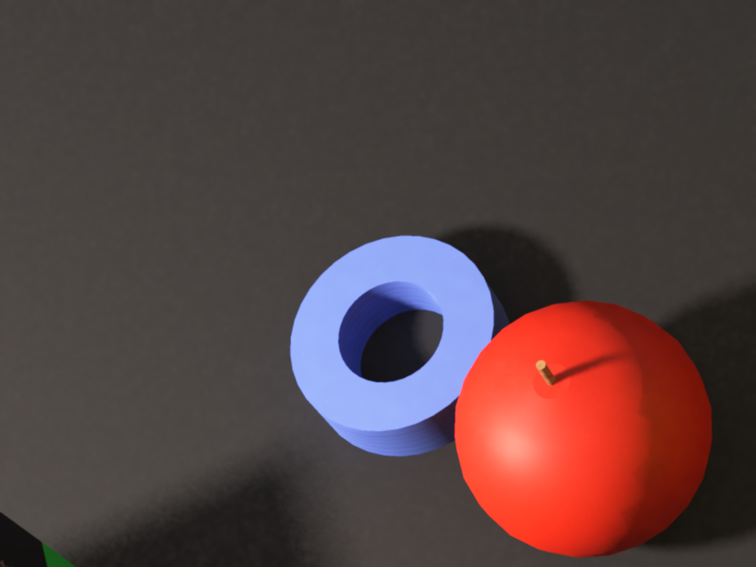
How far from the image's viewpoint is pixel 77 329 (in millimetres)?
672

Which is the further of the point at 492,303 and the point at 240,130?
the point at 240,130

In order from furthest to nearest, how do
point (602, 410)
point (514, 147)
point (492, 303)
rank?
1. point (514, 147)
2. point (492, 303)
3. point (602, 410)

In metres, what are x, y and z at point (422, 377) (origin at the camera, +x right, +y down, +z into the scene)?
(0.013, 0.026, 0.601)

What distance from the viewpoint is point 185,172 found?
0.686m

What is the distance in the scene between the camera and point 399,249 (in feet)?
2.042

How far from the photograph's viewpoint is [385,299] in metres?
0.627

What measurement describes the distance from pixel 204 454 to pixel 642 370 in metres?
0.157

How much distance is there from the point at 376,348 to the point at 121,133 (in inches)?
5.06

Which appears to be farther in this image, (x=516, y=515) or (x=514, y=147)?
(x=514, y=147)

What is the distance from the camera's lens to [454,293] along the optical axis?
23.99 inches

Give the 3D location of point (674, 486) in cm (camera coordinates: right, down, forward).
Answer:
(7.5, 5.1, 54.1)

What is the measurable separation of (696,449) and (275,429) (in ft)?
0.466

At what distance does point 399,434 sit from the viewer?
599mm

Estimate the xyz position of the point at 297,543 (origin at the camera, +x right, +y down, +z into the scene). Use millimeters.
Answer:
(-23, 75, 612)

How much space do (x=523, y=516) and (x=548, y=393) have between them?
0.108ft

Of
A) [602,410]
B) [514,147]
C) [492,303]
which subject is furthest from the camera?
[514,147]

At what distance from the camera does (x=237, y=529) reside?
62.1cm

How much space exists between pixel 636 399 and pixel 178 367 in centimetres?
17.4

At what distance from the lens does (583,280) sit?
24.38 inches

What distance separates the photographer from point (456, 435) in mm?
560

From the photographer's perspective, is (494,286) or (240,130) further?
(240,130)

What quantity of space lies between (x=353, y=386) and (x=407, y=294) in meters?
0.035
